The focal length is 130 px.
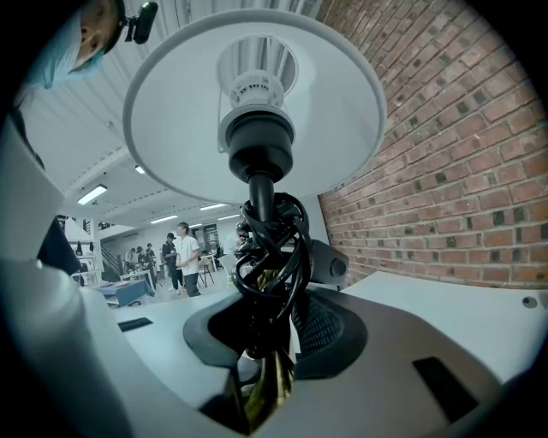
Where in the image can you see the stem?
[262,257]

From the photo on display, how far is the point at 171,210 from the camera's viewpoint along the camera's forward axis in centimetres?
389.9

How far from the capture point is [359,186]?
0.673 metres

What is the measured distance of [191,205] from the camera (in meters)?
4.205

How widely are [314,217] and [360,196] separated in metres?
0.399

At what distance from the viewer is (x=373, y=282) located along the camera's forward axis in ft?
1.701

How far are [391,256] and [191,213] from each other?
16.875 ft

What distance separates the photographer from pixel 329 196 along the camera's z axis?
0.986 metres

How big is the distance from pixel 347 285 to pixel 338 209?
63.8 cm

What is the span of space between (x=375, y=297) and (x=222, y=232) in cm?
457.2

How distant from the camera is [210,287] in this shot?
316.8 cm

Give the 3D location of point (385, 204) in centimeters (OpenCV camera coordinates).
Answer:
(54.5, -7.5, 52.4)

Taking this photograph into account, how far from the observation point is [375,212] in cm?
59.5

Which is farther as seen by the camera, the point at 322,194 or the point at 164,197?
the point at 164,197

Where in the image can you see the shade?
(175,111)

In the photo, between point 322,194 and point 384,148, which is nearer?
point 384,148

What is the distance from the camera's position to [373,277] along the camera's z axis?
0.566 metres

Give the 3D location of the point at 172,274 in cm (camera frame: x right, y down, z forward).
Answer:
(-283.3, 151.5, 283.6)

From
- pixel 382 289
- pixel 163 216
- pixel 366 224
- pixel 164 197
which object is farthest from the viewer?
pixel 163 216
